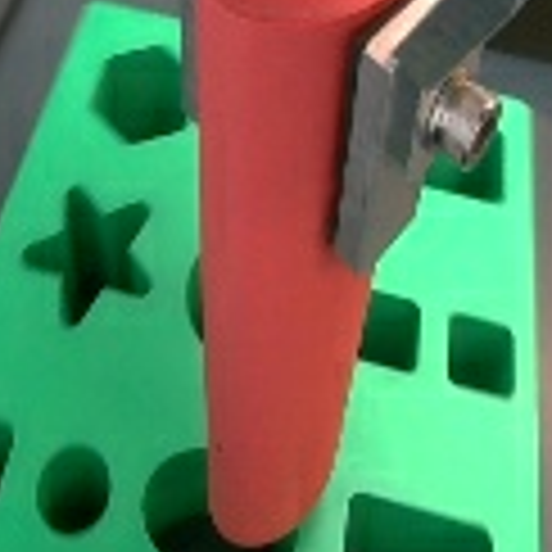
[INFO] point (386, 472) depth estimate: 0.265 m
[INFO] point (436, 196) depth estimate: 0.327 m
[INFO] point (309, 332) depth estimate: 0.165 m
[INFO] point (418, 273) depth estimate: 0.307 m
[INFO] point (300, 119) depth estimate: 0.127 m
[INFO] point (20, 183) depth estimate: 0.313 m
